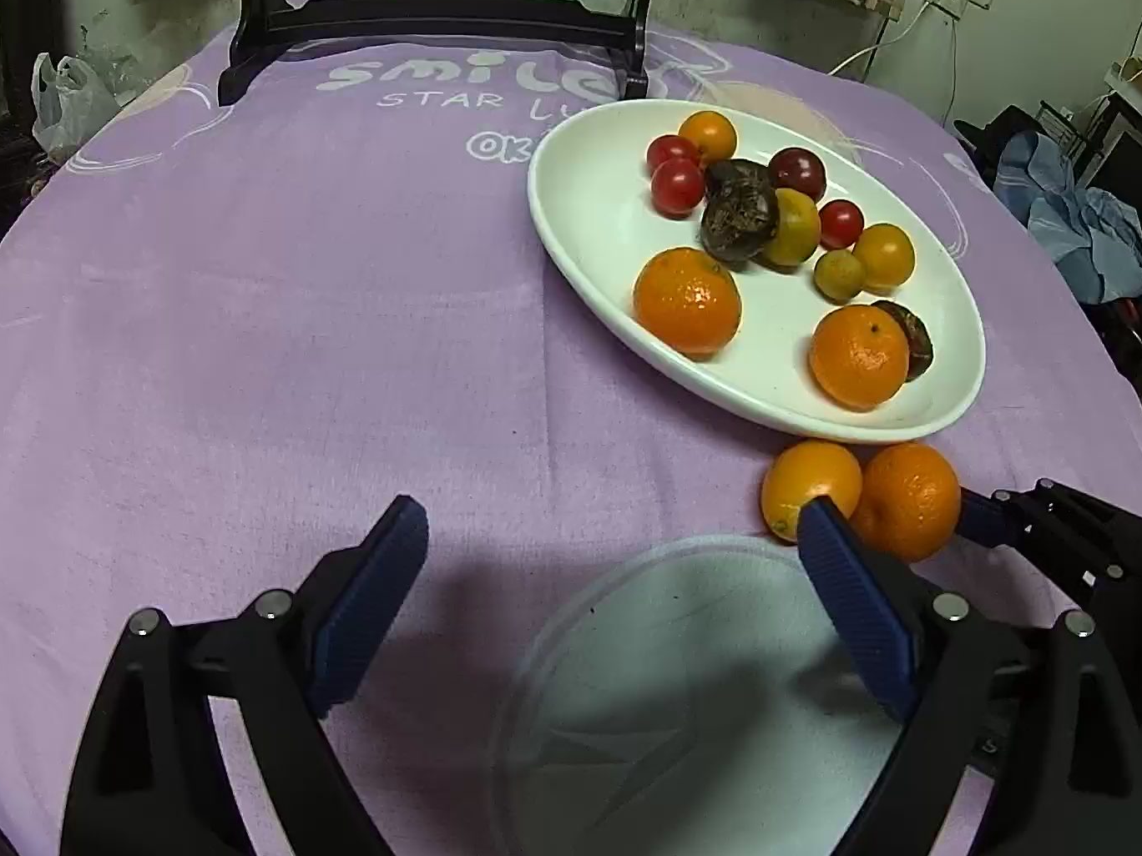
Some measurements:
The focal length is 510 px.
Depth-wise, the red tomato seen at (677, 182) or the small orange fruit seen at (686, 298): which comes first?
small orange fruit
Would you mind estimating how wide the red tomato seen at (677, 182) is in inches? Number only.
1.1
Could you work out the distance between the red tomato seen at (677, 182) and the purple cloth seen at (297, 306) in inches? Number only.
7.5
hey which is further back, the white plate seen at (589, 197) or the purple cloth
white plate
